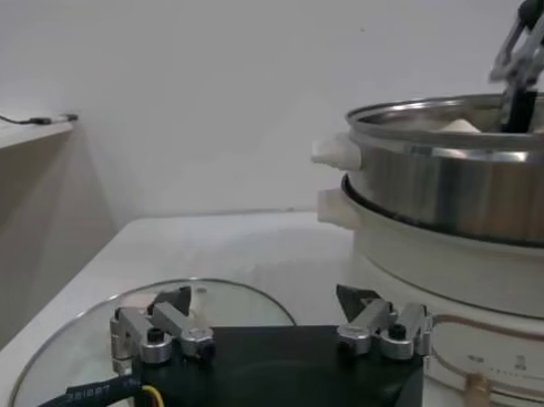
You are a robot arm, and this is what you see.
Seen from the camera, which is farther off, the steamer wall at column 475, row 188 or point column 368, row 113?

Point column 368, row 113 sits farther back.

